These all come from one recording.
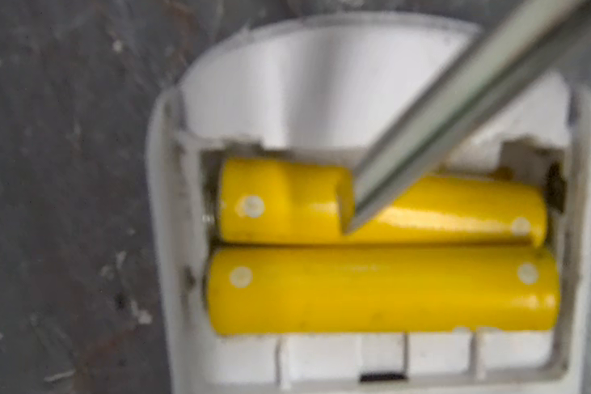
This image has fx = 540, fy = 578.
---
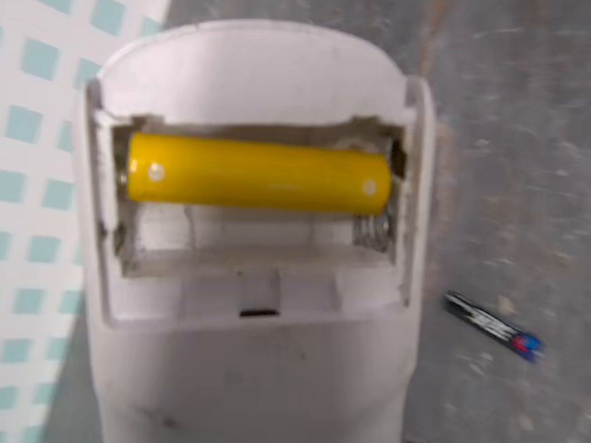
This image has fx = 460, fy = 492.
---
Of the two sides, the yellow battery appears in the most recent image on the left.
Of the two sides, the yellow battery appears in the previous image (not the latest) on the right.
